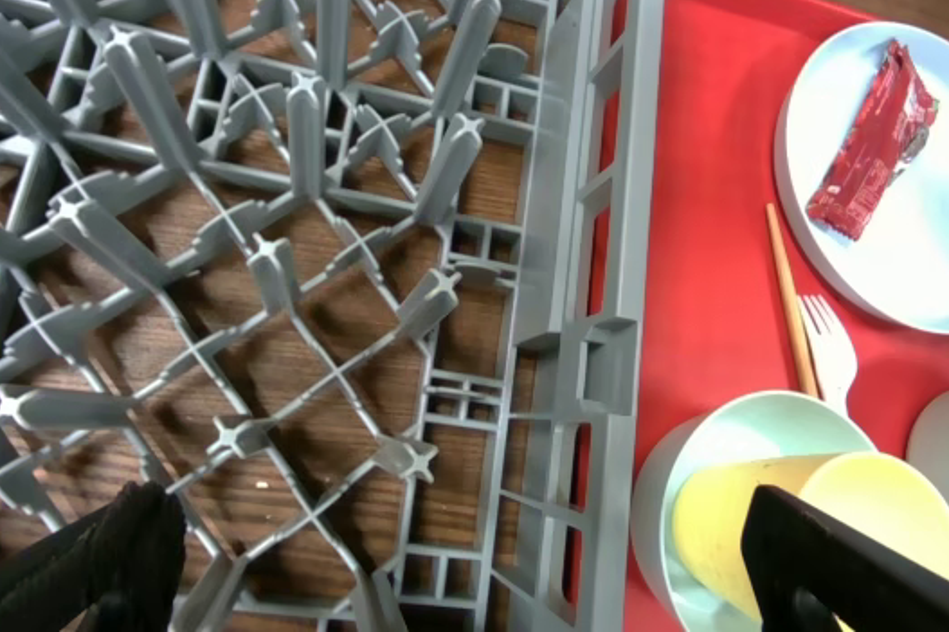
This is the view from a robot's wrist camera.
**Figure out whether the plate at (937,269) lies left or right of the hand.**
Right.

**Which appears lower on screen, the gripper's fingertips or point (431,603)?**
Point (431,603).

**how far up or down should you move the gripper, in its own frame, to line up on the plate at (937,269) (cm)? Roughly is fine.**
Down: 5 cm.

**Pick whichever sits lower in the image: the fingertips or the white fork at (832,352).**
The fingertips.

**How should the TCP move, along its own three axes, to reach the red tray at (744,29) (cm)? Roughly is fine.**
Right: 17 cm, up: 7 cm, forward: 31 cm.

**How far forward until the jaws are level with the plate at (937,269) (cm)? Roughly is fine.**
Approximately 24 cm.

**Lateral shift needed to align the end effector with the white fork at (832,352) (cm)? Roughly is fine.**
Right: 20 cm.

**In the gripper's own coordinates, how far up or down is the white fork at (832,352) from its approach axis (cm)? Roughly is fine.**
Down: 8 cm.

